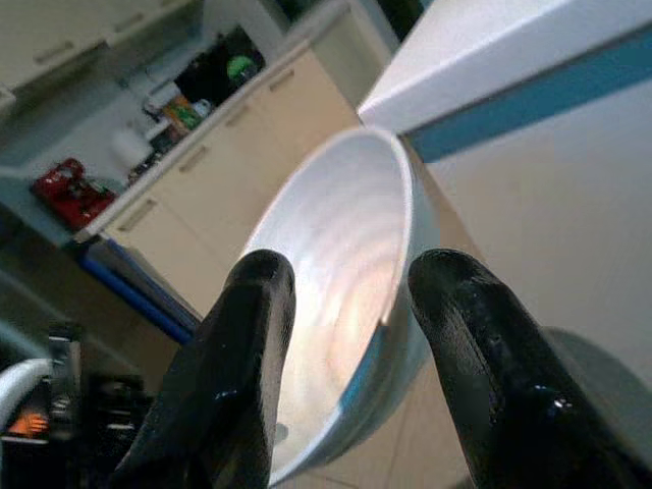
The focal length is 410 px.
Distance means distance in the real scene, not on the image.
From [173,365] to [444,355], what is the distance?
50mm

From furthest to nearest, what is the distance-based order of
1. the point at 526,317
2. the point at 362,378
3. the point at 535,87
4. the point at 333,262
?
1. the point at 535,87
2. the point at 333,262
3. the point at 362,378
4. the point at 526,317

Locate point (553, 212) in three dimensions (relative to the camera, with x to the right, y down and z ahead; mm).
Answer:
(204, -24, 368)

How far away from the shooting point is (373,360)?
0.12 meters

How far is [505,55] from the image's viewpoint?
27.9 cm

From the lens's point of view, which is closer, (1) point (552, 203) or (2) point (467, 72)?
(2) point (467, 72)

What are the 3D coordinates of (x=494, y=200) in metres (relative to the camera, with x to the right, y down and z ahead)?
(0.157, -0.036, 0.382)

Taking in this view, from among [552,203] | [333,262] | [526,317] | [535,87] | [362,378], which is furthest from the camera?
[552,203]

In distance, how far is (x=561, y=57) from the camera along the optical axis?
0.881 ft

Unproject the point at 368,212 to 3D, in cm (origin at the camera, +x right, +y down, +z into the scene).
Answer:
(2.3, -1.4, 22.3)

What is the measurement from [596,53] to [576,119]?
52 millimetres

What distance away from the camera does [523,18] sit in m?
0.27

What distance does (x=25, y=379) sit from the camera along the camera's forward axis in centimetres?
16.7

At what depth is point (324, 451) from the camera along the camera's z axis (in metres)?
0.12

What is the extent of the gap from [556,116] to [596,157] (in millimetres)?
48

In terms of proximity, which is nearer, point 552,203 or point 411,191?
point 411,191

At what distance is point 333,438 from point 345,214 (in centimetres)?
13.4

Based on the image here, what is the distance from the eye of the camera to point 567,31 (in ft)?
0.84

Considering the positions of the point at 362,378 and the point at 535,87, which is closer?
the point at 362,378

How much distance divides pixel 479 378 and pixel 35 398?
181 mm

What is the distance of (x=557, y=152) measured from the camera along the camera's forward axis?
32.7cm

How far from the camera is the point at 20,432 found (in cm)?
16.6

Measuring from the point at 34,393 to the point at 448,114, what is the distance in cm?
31.1
